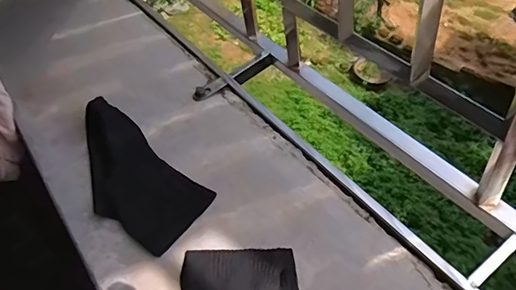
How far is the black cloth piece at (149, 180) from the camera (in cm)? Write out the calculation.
Opposite edges: (86, 106), (205, 210)
Real span ≈ 19.6 cm
Span in the image = sqrt((205 - 86)^2 + (210 - 106)^2) = 158 px
Focal length ≈ 450 px
Depth = focal length * real span / span in the image = 450 * 19.6 / 158 = 55.8 cm
